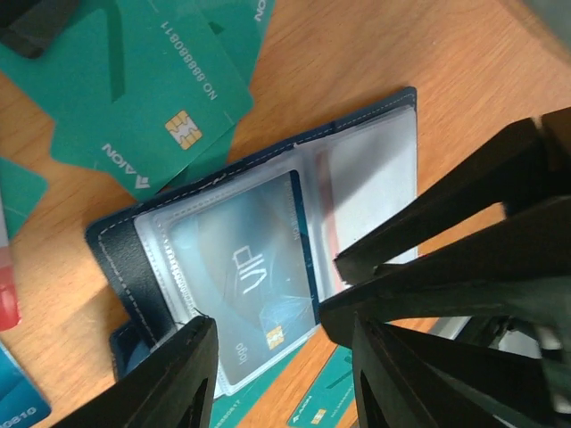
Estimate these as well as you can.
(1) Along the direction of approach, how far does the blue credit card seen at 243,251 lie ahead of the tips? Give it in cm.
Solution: Roughly 4.4 cm.
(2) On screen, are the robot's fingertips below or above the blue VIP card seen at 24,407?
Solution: The robot's fingertips appear above the blue VIP card seen at 24,407 in the 2D image.
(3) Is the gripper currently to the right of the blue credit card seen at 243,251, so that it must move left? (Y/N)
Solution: Y
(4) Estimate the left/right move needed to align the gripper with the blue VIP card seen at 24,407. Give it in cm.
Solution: Close to 8.6 cm to the left.
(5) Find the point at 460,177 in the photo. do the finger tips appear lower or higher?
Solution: In the photo, the finger tips appear lower than the point at 460,177.
